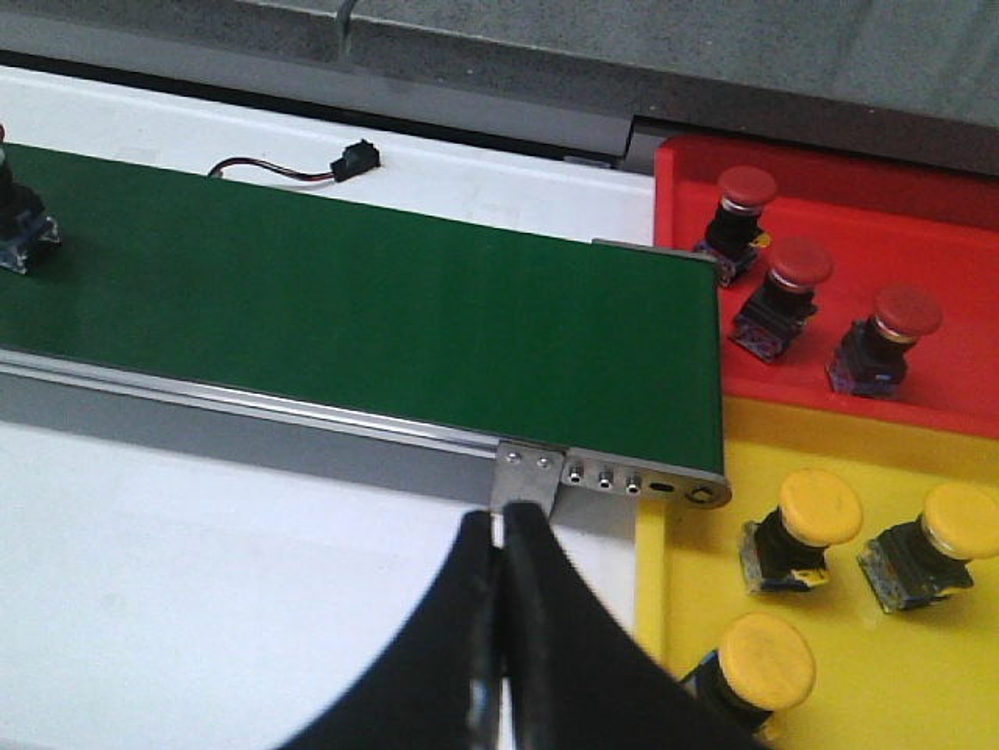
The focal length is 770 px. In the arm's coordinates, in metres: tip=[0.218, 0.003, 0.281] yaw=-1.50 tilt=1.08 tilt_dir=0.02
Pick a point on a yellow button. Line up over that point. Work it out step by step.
Yellow button: pixel (765, 657)
Where the gripper would land: below the picture
Gap right in the picture ≈ 0.118 m
Gap up in the picture ≈ 0.060 m
Picture right, in the arm's axes = (cos(yaw), sin(yaw)) = (cos(-1.50), sin(-1.50)) = (0.071, -0.997)
Picture up, in the arm's axes = (-sin(yaw), cos(yaw)) = (0.997, 0.071)
Move = gap right × picture right + gap up × picture up = 0.118 × (0.071, -0.997) + 0.060 × (0.997, 0.071) = (0.068, -0.113) m
Target = tip + move = (0.218, 0.003) + (0.068, -0.113) = (0.286, -0.110) m
Length of the move = √(0.068² + (-0.113)²) = 0.132 m
Already lined up (within 0.02 m)? 0.132 ≥ 0.02, so no
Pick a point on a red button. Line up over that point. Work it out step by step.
Red button: pixel (746, 186)
Where the gripper would land: below the picture
Gap right in the picture ≈ 0.172 m
Gap up in the picture ≈ 0.355 m
Picture right, in the arm's axes = (cos(yaw), sin(yaw)) = (cos(-1.50), sin(-1.50)) = (0.071, -0.997)
Picture up, in the arm's axes = (-sin(yaw), cos(yaw)) = (0.997, 0.071)
Move = gap right × picture right + gap up × picture up = 0.172 × (0.071, -0.997) + 0.355 × (0.997, 0.071) = (0.366, -0.146) m
Target = tip + move = (0.218, 0.003) + (0.366, -0.146) = (0.584, -0.143) m
Length of the move = √(0.366² + (-0.146)²) = 0.394 m
Already lined up (within 0.02 m)? 0.394 ≥ 0.02, so no
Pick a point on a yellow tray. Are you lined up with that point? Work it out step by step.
Yellow tray: pixel (907, 678)
Where the gripper would land: below the picture
Gap right in the picture ≈ 0.218 m
Gap up in the picture ≈ 0.079 m
Picture right, in the arm's axes = (cos(yaw), sin(yaw)) = (cos(-1.50), sin(-1.50)) = (0.071, -0.997)
Picture up, in the arm's axes = (-sin(yaw), cos(yaw)) = (0.997, 0.071)
Move = gap right × picture right + gap up × picture up = 0.218 × (0.071, -0.997) + 0.079 × (0.997, 0.071) = (0.094, -0.212) m
Target = tip + move = (0.218, 0.003) + (0.094, -0.212) = (0.312, -0.209) m
Length of the move = √(0.094² + (-0.212)²) = 0.232 m
Lined up (within 0.02 m)? 0.232 ≥ 0.02, so no
